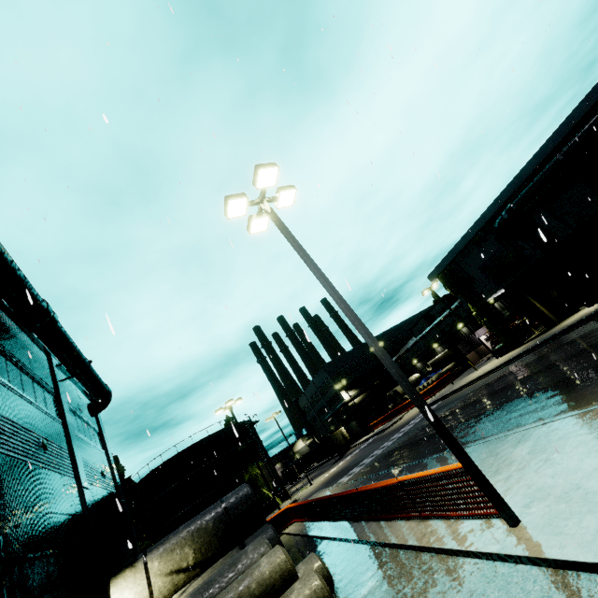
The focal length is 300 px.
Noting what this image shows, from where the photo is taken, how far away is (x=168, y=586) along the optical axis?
10.7 m

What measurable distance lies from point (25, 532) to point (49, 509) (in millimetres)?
2167

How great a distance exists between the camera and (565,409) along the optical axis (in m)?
9.47

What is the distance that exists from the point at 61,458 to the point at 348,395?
50585 mm

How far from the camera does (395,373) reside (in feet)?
22.3

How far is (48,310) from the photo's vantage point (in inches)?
501

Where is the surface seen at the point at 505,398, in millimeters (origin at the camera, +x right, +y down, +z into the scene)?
(10713, 5151, 15477)

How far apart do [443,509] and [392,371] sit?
390 cm

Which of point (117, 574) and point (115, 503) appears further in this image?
point (115, 503)

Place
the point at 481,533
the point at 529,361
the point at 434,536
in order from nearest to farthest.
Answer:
1. the point at 481,533
2. the point at 434,536
3. the point at 529,361

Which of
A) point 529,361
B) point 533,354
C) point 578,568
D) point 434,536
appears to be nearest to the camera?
point 578,568

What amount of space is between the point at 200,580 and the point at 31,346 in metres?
13.3

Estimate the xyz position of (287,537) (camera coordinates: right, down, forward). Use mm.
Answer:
(-728, 14871, 18625)

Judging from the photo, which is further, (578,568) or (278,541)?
(278,541)

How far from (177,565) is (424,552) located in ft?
30.3

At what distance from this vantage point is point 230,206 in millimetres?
8812

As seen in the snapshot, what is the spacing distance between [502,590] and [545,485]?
2431mm

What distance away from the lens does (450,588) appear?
212 inches

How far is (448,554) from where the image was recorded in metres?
6.31

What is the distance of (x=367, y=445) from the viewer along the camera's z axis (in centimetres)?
3997

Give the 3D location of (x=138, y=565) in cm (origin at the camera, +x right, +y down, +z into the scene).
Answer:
(-587, 977, 1095)

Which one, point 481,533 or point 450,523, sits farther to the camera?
point 450,523

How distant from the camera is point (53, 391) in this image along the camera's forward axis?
1572 centimetres
